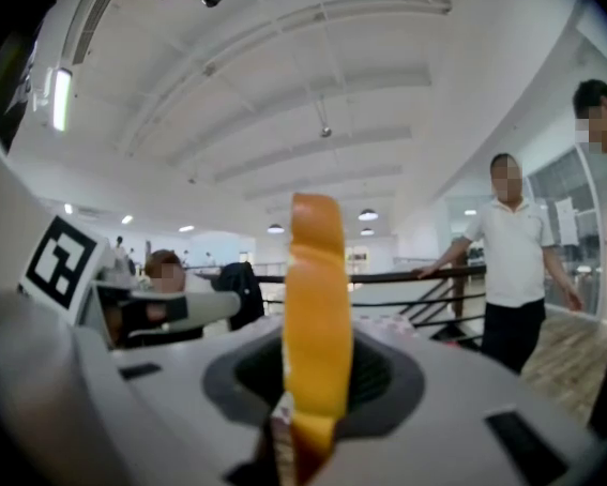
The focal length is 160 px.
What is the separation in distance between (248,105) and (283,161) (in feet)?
5.45

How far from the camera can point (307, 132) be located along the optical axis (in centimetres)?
290.0

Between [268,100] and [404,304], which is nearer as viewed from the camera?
[404,304]

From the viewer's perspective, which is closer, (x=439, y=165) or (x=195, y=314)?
(x=195, y=314)

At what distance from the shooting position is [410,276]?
3.094 ft

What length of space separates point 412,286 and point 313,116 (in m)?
3.29

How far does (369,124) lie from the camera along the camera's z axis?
257.4cm

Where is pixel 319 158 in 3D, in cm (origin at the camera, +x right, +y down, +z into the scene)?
(37.4, -206.0, 367.5)

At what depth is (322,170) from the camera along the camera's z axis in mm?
4240

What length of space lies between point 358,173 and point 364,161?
0.50m

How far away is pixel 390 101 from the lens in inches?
76.04

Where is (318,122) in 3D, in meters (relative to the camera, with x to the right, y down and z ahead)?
(0.253, -2.271, 2.621)

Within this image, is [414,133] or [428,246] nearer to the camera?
[414,133]

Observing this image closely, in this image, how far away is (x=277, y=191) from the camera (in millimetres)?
5012

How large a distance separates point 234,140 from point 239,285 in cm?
325.4

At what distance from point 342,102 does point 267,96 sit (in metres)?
1.21

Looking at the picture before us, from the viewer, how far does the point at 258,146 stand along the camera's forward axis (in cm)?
325.9

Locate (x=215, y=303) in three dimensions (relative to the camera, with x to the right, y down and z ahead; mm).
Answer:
(-77, 53, 128)

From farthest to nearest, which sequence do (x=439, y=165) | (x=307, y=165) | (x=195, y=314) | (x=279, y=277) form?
(x=307, y=165) > (x=439, y=165) > (x=279, y=277) > (x=195, y=314)

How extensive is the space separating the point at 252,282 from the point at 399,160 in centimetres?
433.9

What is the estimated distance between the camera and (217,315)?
12.6 centimetres

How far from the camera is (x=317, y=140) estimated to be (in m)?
3.17

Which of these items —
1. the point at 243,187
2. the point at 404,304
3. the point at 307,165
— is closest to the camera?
the point at 404,304
